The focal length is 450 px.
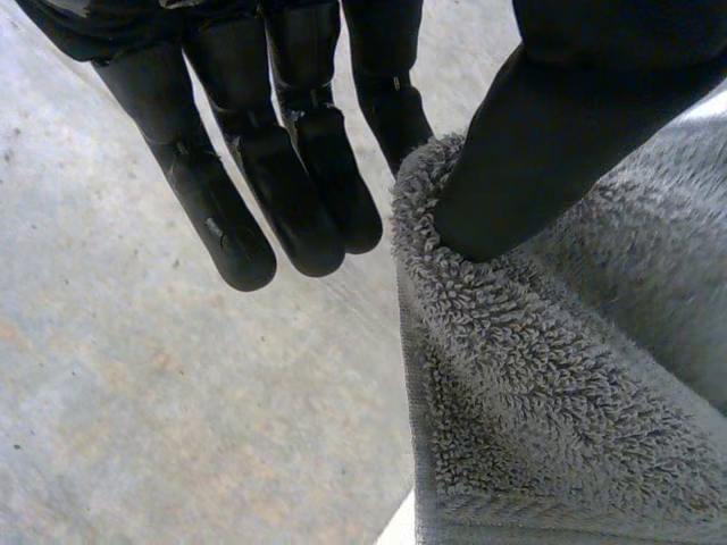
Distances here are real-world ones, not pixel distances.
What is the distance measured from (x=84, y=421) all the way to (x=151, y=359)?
11.6cm

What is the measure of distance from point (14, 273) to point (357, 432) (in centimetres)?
53.8

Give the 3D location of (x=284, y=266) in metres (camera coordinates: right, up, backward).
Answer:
(-0.125, 0.016, -0.695)

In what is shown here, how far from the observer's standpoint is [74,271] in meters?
0.633

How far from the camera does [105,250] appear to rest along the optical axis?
2.123 feet

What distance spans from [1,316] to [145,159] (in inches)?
11.61

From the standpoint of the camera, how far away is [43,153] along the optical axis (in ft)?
2.146

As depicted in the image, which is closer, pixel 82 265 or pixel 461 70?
pixel 82 265

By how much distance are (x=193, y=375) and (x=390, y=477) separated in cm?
32.8

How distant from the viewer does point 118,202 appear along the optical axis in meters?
0.663

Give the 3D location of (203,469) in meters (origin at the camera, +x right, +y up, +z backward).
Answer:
(-0.225, -0.271, -0.620)

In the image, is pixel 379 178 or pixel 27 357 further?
pixel 379 178

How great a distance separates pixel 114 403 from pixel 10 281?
0.735 feet

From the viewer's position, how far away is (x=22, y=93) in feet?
2.176

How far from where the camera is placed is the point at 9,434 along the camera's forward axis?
0.583 m

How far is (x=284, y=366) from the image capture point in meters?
0.667

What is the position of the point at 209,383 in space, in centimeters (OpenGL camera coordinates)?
(-22.4, -15.4, -64.2)

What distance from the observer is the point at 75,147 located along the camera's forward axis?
0.665 m

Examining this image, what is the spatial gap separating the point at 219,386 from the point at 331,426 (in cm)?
17.3

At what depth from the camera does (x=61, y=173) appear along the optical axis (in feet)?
2.147

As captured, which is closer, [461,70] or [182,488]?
[182,488]
